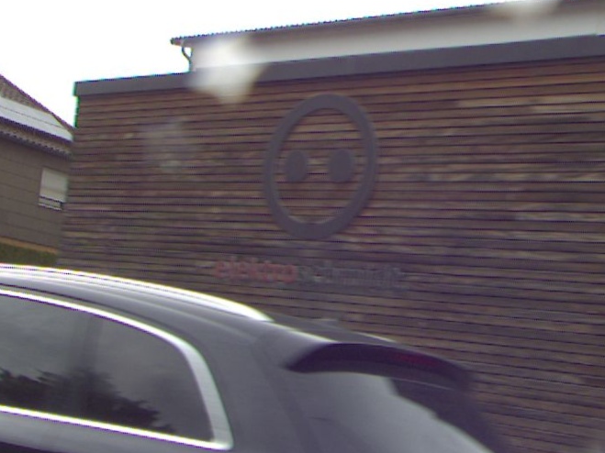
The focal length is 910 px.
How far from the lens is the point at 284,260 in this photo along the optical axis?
809 cm

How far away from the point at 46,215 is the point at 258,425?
1066 inches

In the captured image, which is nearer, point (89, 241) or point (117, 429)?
point (117, 429)

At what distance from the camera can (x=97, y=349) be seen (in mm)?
3153

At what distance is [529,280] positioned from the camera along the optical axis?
665 centimetres

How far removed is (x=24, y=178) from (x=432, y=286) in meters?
22.8

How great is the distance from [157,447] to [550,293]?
4272mm

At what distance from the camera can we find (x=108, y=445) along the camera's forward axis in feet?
9.24

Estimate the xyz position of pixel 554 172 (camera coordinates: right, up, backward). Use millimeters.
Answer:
(1869, 389, -6686)

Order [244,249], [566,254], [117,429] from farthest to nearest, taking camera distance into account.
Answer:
1. [244,249]
2. [566,254]
3. [117,429]

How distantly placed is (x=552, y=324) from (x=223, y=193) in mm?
3505

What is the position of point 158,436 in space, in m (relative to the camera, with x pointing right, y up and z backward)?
(-0.44, -0.62, -2.78)

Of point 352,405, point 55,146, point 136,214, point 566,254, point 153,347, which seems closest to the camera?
point 352,405

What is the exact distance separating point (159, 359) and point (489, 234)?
423 centimetres

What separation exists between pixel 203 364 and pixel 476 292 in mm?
4377

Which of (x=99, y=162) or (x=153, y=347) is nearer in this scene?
(x=153, y=347)

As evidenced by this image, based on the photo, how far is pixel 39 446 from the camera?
292 centimetres

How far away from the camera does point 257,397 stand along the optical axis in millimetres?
2684

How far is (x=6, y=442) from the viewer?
9.80 ft

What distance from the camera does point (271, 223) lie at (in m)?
8.31

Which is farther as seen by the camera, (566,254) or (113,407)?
(566,254)

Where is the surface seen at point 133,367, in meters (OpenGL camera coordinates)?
(-0.60, -0.49, -3.30)

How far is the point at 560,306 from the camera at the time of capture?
6.43 metres
